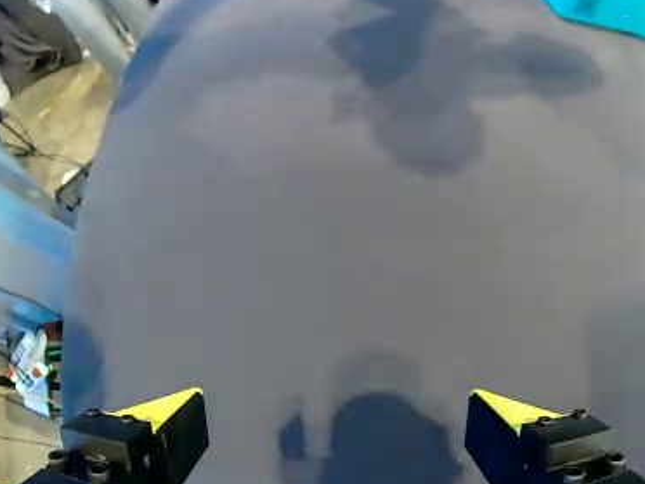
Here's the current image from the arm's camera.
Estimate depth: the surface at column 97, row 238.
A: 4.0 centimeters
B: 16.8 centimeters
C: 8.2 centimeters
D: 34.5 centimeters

D

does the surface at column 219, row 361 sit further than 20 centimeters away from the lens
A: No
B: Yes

B

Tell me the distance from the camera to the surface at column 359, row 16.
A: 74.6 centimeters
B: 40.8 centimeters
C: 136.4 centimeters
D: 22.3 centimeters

B

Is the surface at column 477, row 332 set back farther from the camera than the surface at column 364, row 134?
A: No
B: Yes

A

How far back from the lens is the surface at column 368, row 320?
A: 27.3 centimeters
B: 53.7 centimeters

A

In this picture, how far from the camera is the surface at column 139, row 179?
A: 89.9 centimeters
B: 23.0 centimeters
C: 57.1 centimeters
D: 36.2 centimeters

D

